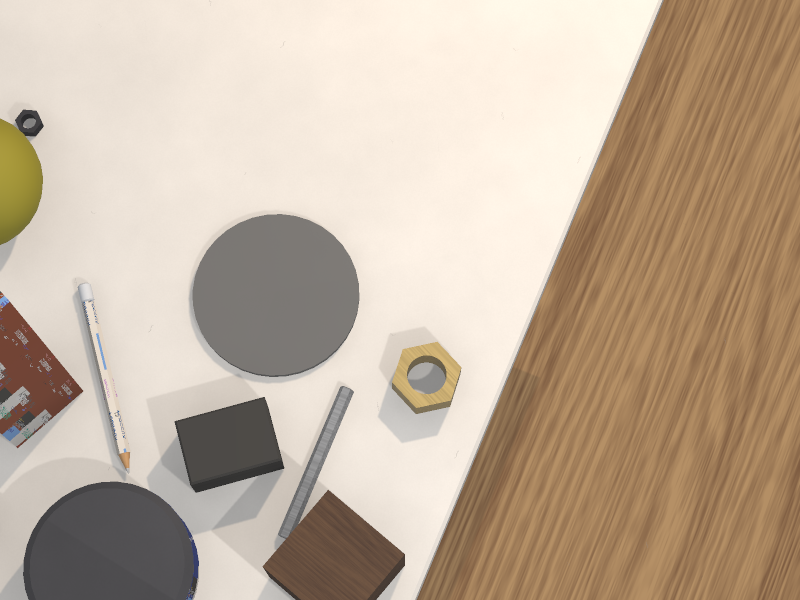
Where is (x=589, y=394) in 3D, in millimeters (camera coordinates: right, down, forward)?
(177, 88, 1716)

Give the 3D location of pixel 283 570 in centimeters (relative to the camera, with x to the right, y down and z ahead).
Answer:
(-5.7, 13.2, 89.9)

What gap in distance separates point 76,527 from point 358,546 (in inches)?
5.60

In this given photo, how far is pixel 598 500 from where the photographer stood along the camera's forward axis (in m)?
1.691

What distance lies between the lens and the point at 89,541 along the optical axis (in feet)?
3.008

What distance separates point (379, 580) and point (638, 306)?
0.882 meters

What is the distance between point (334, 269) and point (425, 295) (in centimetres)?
5.1

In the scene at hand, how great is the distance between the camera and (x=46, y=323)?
0.981 m

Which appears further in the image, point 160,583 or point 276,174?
point 276,174

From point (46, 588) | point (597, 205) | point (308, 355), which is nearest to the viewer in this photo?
point (46, 588)

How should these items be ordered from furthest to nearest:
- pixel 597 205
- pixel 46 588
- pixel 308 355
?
pixel 597 205 → pixel 308 355 → pixel 46 588

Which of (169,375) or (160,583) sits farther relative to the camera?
(169,375)

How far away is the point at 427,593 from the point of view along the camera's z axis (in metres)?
1.670

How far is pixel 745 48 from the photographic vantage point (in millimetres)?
1803

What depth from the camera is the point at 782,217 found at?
1.759 metres

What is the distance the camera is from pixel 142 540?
91.7cm

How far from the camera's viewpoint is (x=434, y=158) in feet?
3.295

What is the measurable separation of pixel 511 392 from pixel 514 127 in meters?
0.732

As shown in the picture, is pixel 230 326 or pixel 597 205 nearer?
pixel 230 326

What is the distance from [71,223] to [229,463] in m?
0.166

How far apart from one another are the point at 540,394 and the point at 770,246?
0.866 ft

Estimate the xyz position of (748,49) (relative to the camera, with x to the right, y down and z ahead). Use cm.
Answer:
(34.1, -24.5, 180.3)

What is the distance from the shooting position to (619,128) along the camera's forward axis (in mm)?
1782
